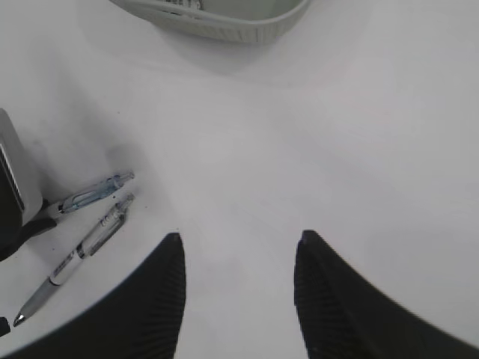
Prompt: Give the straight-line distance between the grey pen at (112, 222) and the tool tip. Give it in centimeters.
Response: 20.5 centimeters

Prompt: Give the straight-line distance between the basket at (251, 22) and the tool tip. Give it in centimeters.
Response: 13.0 centimeters

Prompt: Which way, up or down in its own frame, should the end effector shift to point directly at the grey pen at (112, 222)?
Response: down

